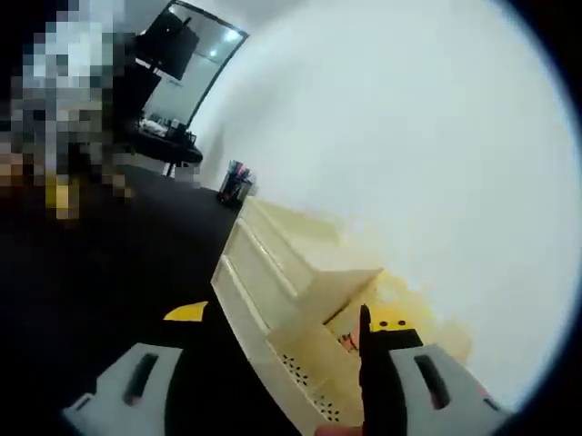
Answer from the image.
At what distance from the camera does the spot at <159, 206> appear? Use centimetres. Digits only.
36.1
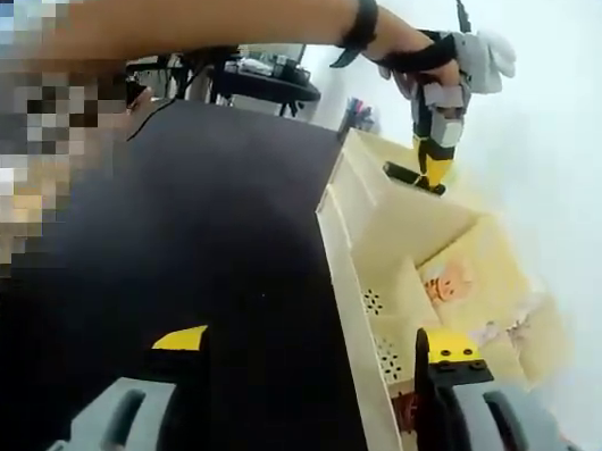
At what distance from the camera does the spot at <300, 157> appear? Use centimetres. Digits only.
51.5
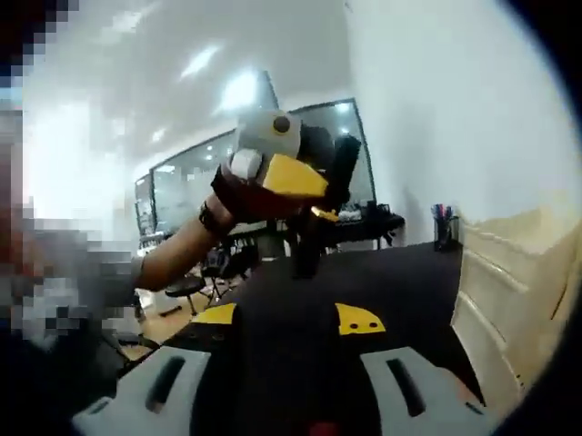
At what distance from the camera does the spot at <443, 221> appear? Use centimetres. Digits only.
45.6
